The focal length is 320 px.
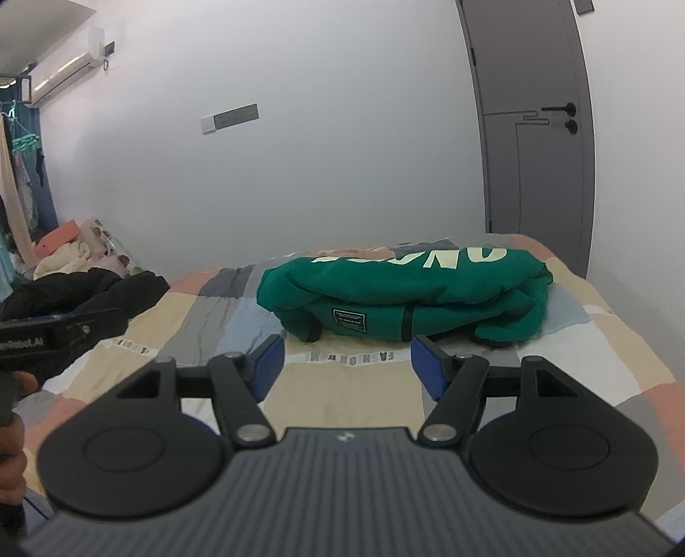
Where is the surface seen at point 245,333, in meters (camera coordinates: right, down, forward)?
(-0.205, 0.116, 0.596)

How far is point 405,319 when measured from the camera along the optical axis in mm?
464

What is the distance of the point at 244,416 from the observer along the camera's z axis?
0.063 metres

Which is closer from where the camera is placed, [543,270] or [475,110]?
[543,270]

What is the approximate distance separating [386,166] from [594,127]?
3.873ft

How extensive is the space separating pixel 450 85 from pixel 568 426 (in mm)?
2023

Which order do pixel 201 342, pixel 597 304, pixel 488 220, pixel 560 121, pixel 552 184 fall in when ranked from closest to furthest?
1. pixel 597 304
2. pixel 201 342
3. pixel 560 121
4. pixel 552 184
5. pixel 488 220

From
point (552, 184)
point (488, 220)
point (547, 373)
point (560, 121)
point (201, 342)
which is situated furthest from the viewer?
point (488, 220)

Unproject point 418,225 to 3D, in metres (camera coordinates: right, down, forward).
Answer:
(0.428, -0.302, 1.941)

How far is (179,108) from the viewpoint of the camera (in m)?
1.576

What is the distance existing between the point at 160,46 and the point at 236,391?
2307 millimetres

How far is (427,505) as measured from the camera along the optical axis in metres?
0.040

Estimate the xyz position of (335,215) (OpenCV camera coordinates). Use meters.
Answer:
(-0.088, -0.350, 1.895)

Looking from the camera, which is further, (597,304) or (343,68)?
(343,68)

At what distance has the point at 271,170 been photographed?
1.771 meters

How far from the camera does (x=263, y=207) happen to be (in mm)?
1851

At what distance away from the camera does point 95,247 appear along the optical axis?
1792mm

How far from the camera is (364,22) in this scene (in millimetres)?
1451

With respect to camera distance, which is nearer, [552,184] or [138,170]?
[552,184]

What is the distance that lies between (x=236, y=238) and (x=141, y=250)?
0.755 m

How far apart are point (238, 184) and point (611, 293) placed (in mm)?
2011

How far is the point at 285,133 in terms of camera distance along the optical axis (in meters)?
1.694

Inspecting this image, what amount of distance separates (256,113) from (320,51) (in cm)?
52.6
